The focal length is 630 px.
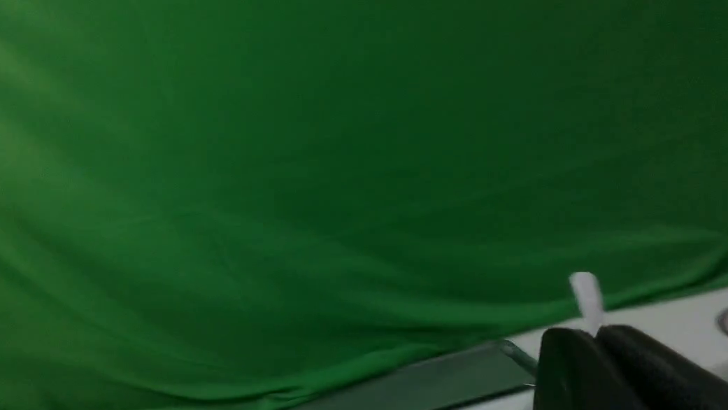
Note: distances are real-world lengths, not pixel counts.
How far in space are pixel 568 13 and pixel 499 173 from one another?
192mm

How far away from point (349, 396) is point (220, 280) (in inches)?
7.20

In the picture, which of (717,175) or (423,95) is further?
(717,175)

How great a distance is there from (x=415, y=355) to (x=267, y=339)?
0.566ft

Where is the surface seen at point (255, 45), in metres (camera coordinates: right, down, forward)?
(-0.107, -0.158, 0.622)

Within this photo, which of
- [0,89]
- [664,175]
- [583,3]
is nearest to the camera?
[0,89]

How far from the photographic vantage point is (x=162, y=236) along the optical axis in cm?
63.5

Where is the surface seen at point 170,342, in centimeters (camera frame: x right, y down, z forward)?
(-20.3, 14.4, 65.6)

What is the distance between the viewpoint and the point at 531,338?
75.2 centimetres

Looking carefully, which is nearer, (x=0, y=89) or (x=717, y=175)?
(x=0, y=89)

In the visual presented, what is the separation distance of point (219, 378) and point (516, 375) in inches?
12.50

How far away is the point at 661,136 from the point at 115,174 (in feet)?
2.084

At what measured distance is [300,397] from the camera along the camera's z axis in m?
0.673

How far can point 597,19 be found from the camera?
2.406 ft

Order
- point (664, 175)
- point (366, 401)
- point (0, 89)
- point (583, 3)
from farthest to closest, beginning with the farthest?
point (664, 175) > point (583, 3) > point (366, 401) > point (0, 89)

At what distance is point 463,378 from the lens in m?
0.682

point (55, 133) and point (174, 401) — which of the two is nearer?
point (55, 133)

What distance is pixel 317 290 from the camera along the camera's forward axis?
0.682 meters

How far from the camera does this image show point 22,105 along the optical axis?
584mm

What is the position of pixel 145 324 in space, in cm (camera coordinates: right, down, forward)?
(-22.6, 12.5, 64.8)

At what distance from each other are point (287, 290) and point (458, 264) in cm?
20.4

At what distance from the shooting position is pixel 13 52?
0.574 meters

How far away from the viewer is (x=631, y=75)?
2.499 ft
